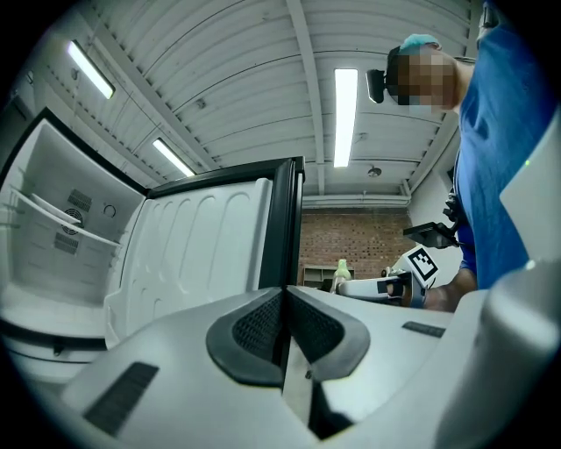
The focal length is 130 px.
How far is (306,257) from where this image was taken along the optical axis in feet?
8.324

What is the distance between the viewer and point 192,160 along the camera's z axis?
2.232 m

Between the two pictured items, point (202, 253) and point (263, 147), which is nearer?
point (202, 253)

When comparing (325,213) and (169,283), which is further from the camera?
(325,213)

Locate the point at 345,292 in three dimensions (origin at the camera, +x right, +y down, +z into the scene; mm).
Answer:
(99, 107, 178)

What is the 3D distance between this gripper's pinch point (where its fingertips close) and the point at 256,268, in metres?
0.047

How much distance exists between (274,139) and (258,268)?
2113 mm

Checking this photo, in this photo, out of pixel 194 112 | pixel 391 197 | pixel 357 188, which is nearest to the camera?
pixel 194 112

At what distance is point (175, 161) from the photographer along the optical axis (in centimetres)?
172.7

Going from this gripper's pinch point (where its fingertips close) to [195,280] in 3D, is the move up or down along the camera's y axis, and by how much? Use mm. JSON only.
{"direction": "down", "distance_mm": 23}

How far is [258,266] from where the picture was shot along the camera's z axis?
0.138 metres

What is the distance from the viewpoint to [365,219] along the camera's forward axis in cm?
254.5

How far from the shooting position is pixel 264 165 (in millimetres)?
175

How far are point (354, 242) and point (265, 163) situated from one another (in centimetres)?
276.0

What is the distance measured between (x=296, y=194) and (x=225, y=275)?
0.414ft

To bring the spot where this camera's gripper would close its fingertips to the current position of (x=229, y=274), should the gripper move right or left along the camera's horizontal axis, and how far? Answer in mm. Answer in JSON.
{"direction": "left", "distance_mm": 68}

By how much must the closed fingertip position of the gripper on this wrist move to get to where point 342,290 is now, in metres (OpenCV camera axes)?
(0.087, 0.052, 0.073)

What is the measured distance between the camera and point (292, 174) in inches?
6.19

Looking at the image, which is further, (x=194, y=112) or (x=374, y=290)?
(x=194, y=112)

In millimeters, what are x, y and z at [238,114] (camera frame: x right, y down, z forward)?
(-567, -1448, 1427)

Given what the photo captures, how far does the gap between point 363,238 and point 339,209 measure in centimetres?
79.8

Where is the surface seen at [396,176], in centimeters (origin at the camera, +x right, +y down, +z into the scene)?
(224.9, -90.6, 202.7)

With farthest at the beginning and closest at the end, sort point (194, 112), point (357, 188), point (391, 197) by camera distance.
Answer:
point (357, 188) > point (391, 197) > point (194, 112)

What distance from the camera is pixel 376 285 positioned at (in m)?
0.163

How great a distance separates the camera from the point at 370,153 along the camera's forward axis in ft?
5.708

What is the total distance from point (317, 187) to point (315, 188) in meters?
0.065

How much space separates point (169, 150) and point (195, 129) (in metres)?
0.512
